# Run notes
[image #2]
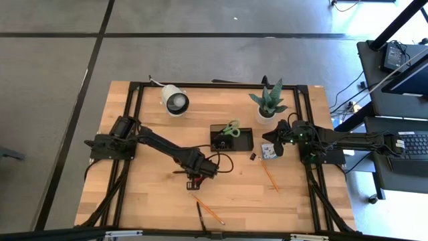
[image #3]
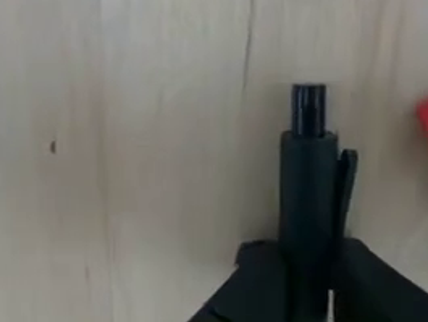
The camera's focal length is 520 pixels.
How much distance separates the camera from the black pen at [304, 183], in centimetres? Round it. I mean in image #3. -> Roughly 9 centimeters
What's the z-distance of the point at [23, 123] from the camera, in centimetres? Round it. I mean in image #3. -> Roughly 9 centimeters
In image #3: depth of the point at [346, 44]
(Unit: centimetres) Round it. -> Roughly 8 centimeters
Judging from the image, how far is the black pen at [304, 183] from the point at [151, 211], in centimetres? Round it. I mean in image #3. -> Roughly 3 centimeters
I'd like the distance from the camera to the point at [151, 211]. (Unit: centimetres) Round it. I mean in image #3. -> Roughly 9 centimeters
